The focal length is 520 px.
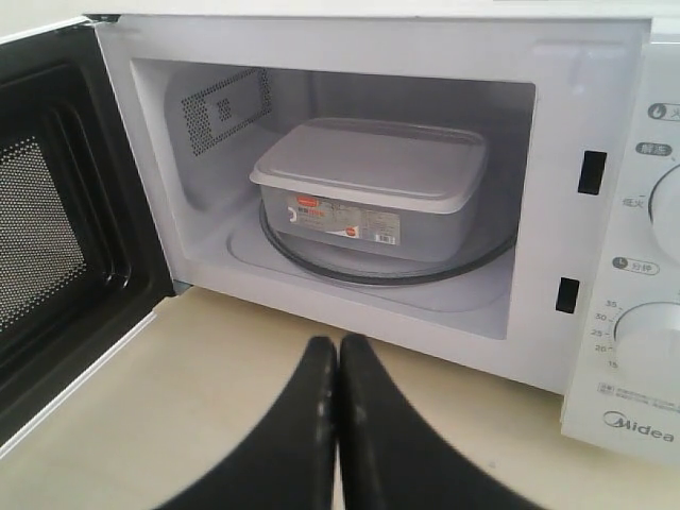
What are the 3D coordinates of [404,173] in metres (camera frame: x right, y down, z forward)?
(0.051, -0.046, 0.407)

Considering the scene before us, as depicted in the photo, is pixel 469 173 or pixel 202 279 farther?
pixel 202 279

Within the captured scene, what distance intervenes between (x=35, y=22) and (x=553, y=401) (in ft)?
1.423

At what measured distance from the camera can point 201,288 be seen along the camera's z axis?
1.722ft

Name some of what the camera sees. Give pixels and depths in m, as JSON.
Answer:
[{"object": "door", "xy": [53, 235], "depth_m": 0.390}, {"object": "microwave", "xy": [611, 159], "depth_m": 0.252}, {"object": "white plastic container", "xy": [372, 175], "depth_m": 0.410}]

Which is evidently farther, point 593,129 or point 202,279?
point 202,279

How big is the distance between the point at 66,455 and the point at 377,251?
10.54 inches

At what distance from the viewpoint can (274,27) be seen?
30.4cm

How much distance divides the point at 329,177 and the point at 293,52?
12.3 cm

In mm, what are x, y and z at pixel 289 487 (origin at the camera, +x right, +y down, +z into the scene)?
(-6, 30, 63)

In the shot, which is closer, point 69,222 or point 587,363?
point 587,363

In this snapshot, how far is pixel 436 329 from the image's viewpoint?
378 millimetres

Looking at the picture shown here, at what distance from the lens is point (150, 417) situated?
15.44 inches

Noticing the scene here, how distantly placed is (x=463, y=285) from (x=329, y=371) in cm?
32.3

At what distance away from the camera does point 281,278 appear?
1.418 feet

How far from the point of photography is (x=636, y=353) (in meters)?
0.258

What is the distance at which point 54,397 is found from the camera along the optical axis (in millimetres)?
392

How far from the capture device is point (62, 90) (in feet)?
1.163
